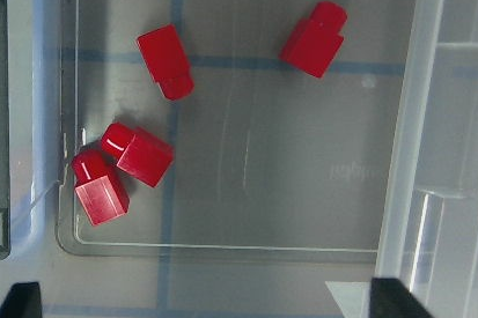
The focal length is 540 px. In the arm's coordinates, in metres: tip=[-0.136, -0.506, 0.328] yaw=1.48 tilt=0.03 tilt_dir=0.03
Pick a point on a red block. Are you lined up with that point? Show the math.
Red block: pixel (142, 154)
Going straight down, the gripper lands at: (174, 120)
Error right in the picture ≈ -0.026 m
Error up in the picture ≈ -0.022 m
Picture right, in the arm's axes = (cos(yaw), sin(yaw)) = (cos(1.48), sin(1.48)) = (0.091, 0.996)
Picture up, in the arm's axes = (-sin(yaw), cos(yaw)) = (-0.996, 0.091)
Move = error right × picture right + error up × picture up = -0.026 × (0.091, 0.996) + (-0.022) × (-0.996, 0.091) = (0.020, -0.028) m
Target = tip + move = (-0.136, -0.506) + (0.020, -0.028) = (-0.116, -0.534) m
Length of the move = √(0.020² + (-0.028)²) = 0.034 m
Lined up (within 0.02 m)? 0.034 ≥ 0.02, so no
